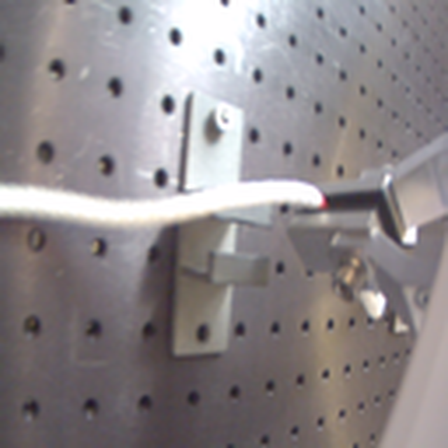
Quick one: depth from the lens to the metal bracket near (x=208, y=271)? The depth is 13.7 centimetres.
